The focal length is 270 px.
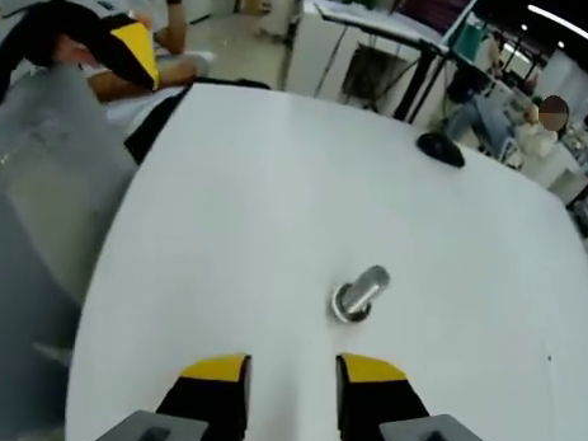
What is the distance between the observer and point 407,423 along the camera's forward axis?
52mm

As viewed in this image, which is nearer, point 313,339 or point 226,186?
point 313,339

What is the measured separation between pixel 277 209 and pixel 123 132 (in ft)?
1.634

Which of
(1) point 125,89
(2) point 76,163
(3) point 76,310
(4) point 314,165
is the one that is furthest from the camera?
(1) point 125,89

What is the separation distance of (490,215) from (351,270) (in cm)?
32.2

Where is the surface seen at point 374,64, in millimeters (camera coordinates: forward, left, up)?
(2124, -748, 1456)

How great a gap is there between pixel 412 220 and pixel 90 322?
364 mm

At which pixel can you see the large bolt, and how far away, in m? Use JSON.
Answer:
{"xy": [362, 289], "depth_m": 0.187}

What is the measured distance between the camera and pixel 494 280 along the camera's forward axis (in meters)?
0.291

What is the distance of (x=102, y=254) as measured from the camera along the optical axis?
0.207 meters

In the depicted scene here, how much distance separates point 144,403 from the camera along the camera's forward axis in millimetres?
142

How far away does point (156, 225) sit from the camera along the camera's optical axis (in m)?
0.240

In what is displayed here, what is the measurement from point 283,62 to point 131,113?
8.756 ft

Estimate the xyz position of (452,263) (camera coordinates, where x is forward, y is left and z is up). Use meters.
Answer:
(0.290, -0.197, -0.050)

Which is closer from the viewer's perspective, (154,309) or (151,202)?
(154,309)

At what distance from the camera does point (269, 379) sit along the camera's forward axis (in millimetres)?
178

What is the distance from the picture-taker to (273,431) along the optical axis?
15.2 centimetres

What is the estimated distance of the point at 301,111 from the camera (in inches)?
16.73
